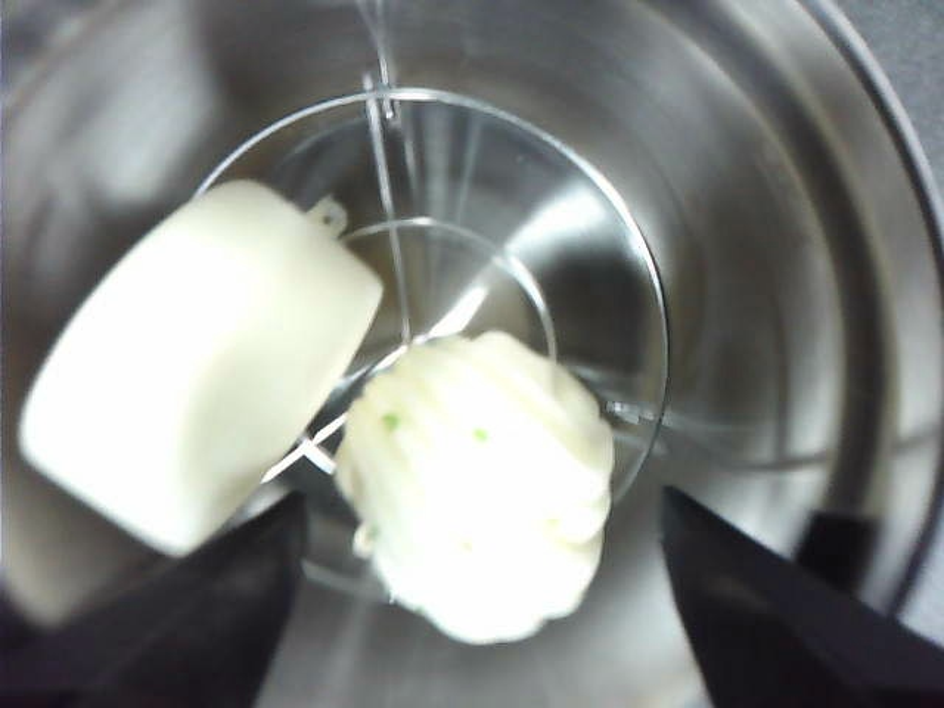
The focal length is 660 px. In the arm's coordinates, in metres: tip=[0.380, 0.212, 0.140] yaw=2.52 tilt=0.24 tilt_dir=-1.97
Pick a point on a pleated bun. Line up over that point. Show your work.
Pleated bun: at (481, 480)
Where the gripper would land: (489, 511)
Gap right in the image ≈ -0.001 m
Gap up in the image ≈ 0.009 m
Image right, in the arm's axes = (cos(yaw), sin(yaw)) = (cos(2.52), sin(2.52)) = (-0.813, 0.582)
Image up, in the arm's axes = (-sin(yaw), cos(yaw)) = (-0.582, -0.813)
Move = gap right × image right + gap up × image up = -0.001 × (-0.813, 0.582) + 0.009 × (-0.582, -0.813) = (-0.004, -0.008) m
Target = tip + move = (0.380, 0.212) + (-0.004, -0.008) = (0.376, 0.204) m
Distance to move = √((-0.004)² + (-0.008)²) = 0.009 m
Already lined up (within 0.02 m)? 0.009 < 0.02, so yes
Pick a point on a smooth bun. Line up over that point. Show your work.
Smooth bun: at (191, 370)
Where the gripper would land: (489, 511)
Gap right in the image ≈ -0.045 m
Gap up in the image ≈ 0.028 m
Image right, in the arm's axes = (cos(yaw), sin(yaw)) = (cos(2.52), sin(2.52)) = (-0.813, 0.582)
Image up, in the arm's axes = (-sin(yaw), cos(yaw)) = (-0.582, -0.813)
Move = gap right × image right + gap up × image up = -0.045 × (-0.813, 0.582) + 0.028 × (-0.582, -0.813) = (0.020, -0.049) m
Target = tip + move = (0.380, 0.212) + (0.020, -0.049) = (0.400, 0.163) m
Distance to move = √(0.020² + (-0.049)²) = 0.053 m
Already lined up (within 0.02 m)? 0.053 ≥ 0.02, so no
